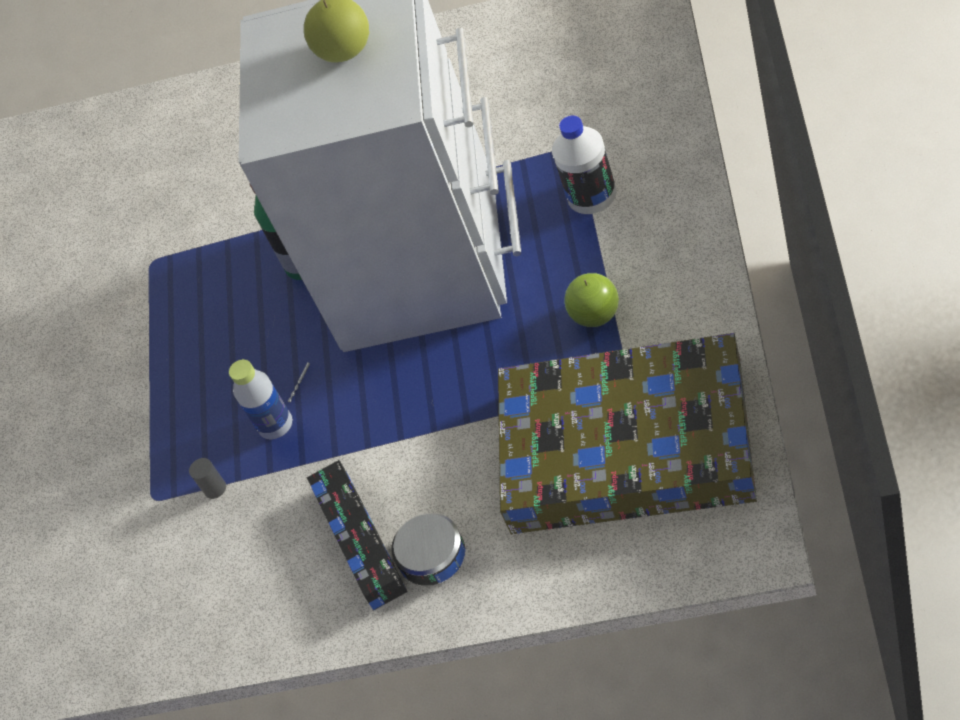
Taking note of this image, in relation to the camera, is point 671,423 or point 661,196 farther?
point 661,196

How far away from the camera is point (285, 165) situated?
77.83 inches

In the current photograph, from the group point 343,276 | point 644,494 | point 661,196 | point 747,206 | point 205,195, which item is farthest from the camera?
point 747,206

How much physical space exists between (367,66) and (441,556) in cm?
58.7

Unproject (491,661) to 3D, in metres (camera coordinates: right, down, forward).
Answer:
(0.019, 0.507, 2.855)

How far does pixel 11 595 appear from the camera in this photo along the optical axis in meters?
2.177

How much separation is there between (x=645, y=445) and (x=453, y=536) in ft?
0.828

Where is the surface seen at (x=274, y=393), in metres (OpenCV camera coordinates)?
(-0.263, 0.043, 2.170)

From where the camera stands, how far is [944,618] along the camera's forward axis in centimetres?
269.8

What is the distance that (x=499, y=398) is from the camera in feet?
6.862

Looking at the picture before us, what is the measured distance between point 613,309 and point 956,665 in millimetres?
930

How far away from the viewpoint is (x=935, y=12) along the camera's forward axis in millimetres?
3445

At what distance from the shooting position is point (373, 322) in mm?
2224

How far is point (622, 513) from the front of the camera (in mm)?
2003

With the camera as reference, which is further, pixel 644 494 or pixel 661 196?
pixel 661 196

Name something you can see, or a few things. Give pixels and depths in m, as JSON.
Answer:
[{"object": "cylinder", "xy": [207, 478], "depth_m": 2.148}, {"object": "can", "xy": [428, 549], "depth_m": 2.018}]

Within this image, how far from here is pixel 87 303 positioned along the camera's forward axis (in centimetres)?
244.2

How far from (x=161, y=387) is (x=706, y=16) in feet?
5.760
